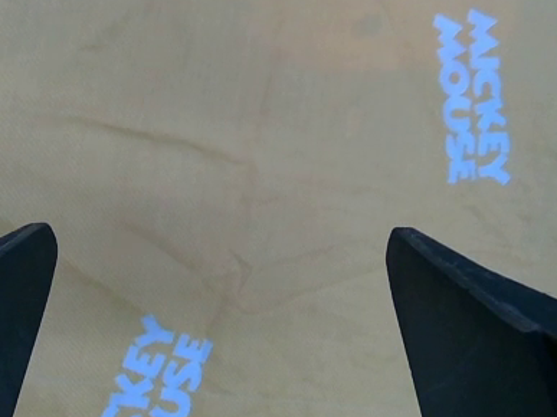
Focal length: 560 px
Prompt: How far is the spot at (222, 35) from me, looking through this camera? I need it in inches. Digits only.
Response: 13.6

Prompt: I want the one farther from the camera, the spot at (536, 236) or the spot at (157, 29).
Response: spot at (536, 236)

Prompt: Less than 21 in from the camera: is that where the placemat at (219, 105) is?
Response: Yes

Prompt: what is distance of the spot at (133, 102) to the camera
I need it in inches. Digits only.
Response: 13.2

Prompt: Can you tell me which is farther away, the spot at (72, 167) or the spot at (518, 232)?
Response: spot at (518, 232)

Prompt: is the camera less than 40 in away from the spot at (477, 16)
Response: Yes

